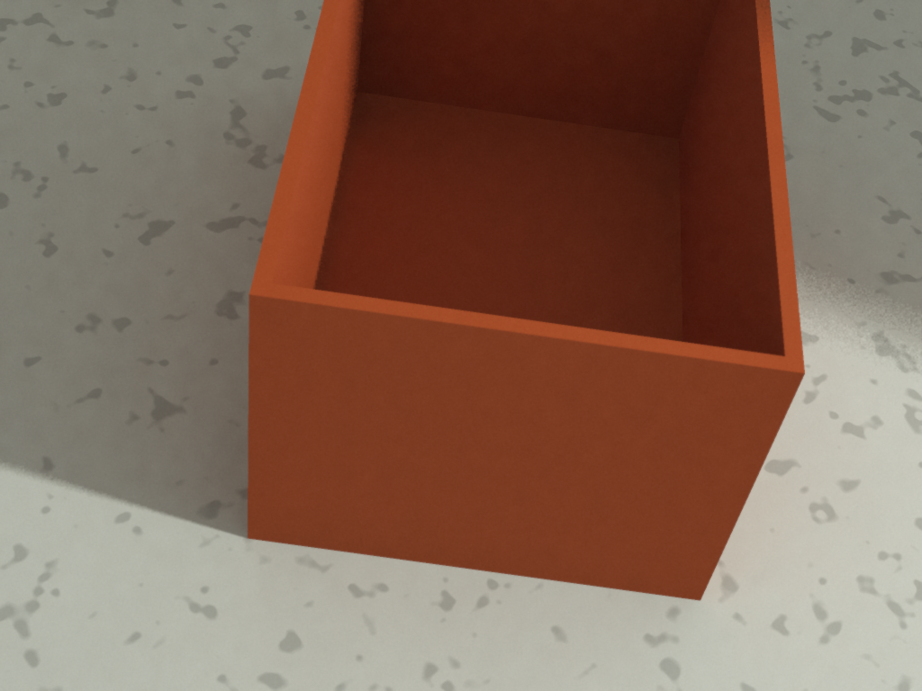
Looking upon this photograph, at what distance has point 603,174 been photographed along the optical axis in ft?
1.362

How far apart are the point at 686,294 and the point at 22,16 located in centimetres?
21.8

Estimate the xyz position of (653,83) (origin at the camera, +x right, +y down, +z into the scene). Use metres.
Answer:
(0.055, -0.076, 0.415)

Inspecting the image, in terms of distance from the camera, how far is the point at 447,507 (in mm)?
309

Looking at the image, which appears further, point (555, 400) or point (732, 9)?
point (732, 9)

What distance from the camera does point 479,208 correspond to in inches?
15.74

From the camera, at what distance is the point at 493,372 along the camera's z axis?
10.81 inches

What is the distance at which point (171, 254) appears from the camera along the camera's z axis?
379 millimetres

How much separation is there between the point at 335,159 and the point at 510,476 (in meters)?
0.118

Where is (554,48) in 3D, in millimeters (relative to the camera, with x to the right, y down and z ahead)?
(26, -84, 409)

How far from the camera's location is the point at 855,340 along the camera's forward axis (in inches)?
15.25

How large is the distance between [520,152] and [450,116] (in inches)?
0.96

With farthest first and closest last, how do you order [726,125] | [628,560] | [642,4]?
[642,4], [726,125], [628,560]

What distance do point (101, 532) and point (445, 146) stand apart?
0.156m

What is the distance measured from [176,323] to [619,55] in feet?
0.481

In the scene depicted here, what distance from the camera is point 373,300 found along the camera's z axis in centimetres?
26.6

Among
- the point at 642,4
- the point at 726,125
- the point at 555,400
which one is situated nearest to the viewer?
the point at 555,400

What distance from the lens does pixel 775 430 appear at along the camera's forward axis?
0.280m

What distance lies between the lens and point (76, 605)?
1.013ft

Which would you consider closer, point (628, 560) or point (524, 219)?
point (628, 560)

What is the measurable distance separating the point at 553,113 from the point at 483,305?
0.080 m

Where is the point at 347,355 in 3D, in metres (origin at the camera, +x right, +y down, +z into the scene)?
(-0.022, 0.002, 0.275)
